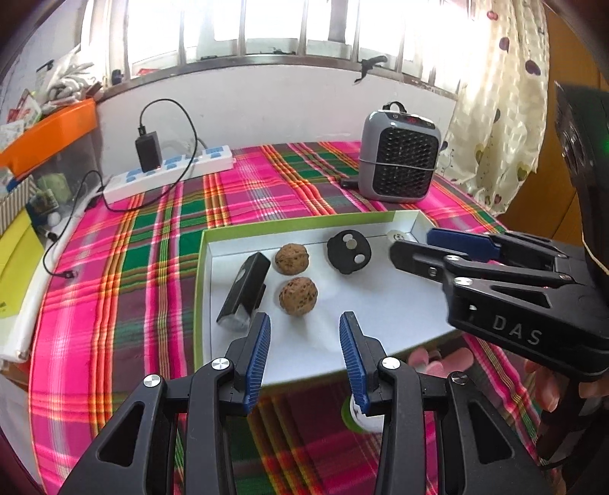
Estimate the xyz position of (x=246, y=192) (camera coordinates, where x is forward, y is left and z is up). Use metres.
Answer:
(0.324, 0.084, 0.097)

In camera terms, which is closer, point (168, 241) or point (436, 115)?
point (168, 241)

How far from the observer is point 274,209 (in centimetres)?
28.8

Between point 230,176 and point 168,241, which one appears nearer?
point 168,241

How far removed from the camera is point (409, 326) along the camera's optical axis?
0.182 metres

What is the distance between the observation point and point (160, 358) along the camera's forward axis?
0.148 m

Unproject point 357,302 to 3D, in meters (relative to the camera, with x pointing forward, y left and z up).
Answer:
(0.198, -0.046, -0.037)

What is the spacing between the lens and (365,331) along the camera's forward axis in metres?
0.178

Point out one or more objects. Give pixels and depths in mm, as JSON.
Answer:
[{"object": "grey heater", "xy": [400, 156], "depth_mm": 267}, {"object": "white tray", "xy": [381, 305], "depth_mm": 197}, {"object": "black clip light", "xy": [244, 293], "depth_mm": 165}, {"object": "plaid-covered bench", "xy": [152, 248], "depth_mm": 231}]

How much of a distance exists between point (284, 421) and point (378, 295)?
0.134 m

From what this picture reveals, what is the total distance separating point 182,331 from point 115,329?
0.248ft

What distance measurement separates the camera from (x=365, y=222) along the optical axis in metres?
0.244

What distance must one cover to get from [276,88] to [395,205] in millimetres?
385

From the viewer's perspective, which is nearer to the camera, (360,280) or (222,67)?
(360,280)

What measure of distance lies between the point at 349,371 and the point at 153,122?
0.595 meters

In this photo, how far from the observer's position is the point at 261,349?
0.095 m

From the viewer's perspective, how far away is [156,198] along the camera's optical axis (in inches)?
11.83

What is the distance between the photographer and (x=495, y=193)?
2.032 ft
